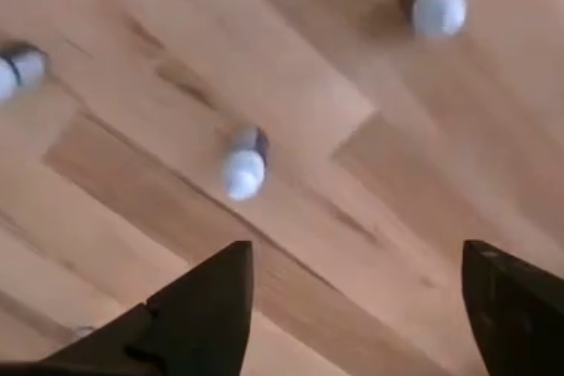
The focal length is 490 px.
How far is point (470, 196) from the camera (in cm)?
25.3
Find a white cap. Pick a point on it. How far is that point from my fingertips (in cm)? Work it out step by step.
Where the fingertips would meet: at (362, 260), depth ≈ 10.9 cm
White cap: at (439, 6), depth ≈ 17.1 cm
Ahead = object depth − fingertip depth = 17.1 − 10.9 = 6.2 cm
Right of the fingertips ≈ 3.3 cm
Down from the fingertips ≈ -7.9 cm
Straight-line distance = √(ahead² + right² + down²) = √(6.2² + 3.3² + (-7.9)²) = 10.6 cm
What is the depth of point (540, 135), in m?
0.237
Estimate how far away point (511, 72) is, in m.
0.223
